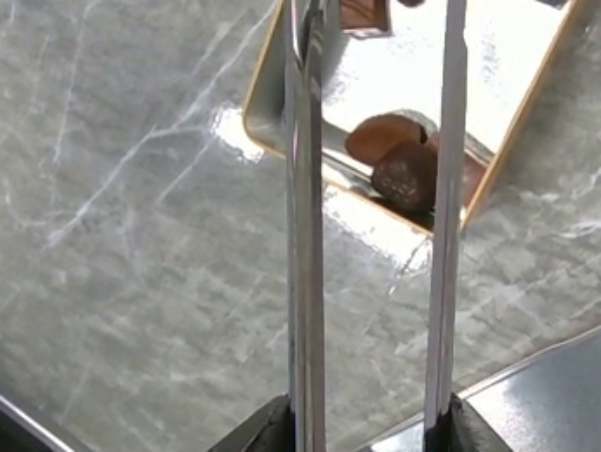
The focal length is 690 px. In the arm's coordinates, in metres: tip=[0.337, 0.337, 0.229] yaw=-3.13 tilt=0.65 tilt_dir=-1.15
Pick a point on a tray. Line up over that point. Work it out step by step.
Tray: pixel (389, 73)
Spot straight below the gripper: (511, 247)
Offset right in the image ≈ -0.061 m
Offset up in the image ≈ 0.084 m
Image right, in the arm's axes = (cos(yaw), sin(yaw)) = (cos(-3.13), sin(-3.13)) = (-1.000, -0.012)
Image up, in the arm's axes = (-sin(yaw), cos(yaw)) = (0.012, -1.000)
Move = offset right × image right + offset up × image up = -0.061 × (-1.000, -0.012) + 0.084 × (0.012, -1.000) = (0.062, -0.083) m
New position = tip + move = (0.337, 0.337) + (0.062, -0.083) = (0.399, 0.254) m
Length of the move = √(0.062² + (-0.083)²) = 0.104 m
Lined up to begin with (within 0.02 m)? 0.104 ≥ 0.02, so no
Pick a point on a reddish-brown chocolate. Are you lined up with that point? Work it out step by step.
Reddish-brown chocolate: pixel (377, 134)
Spot straight below the gripper: (511, 247)
Offset right in the image ≈ -0.060 m
Offset up in the image ≈ 0.055 m
Image right, in the arm's axes = (cos(yaw), sin(yaw)) = (cos(-3.13), sin(-3.13)) = (-1.000, -0.012)
Image up, in the arm's axes = (-sin(yaw), cos(yaw)) = (0.012, -1.000)
Move = offset right × image right + offset up × image up = -0.060 × (-1.000, -0.012) + 0.055 × (0.012, -1.000) = (0.061, -0.054) m
New position = tip + move = (0.337, 0.337) + (0.061, -0.054) = (0.398, 0.283) m
Length of the move = √(0.061² + (-0.054)²) = 0.081 m
Lined up (within 0.02 m)? 0.081 ≥ 0.02, so no
